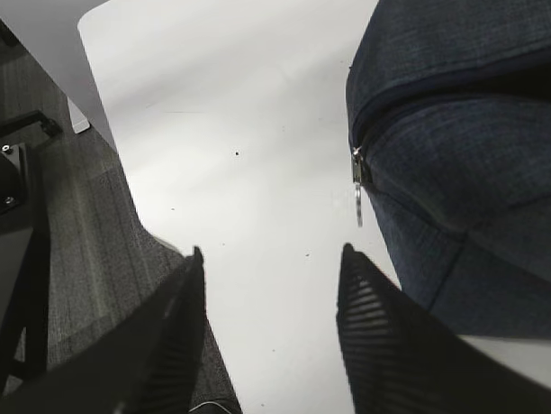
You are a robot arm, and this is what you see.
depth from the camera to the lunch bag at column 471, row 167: 15.3 cm
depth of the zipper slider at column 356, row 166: 21.8 cm
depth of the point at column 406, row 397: 7.0 cm
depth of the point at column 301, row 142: 39.4 cm
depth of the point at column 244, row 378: 29.8 cm
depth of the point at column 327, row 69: 43.4 cm
